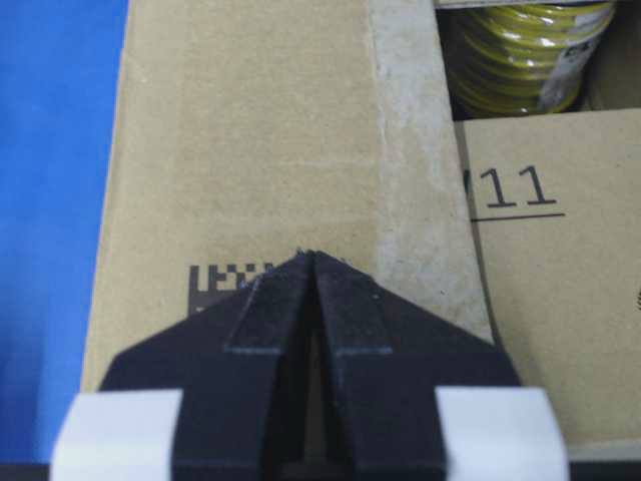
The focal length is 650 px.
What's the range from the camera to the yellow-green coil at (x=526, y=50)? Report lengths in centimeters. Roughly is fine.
33

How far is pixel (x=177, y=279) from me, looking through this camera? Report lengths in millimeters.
161

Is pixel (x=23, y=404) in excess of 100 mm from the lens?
yes

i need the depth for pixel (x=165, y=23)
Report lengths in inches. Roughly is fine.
8

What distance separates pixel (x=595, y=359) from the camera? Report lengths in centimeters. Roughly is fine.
16

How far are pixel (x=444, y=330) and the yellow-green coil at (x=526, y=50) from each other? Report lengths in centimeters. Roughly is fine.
26

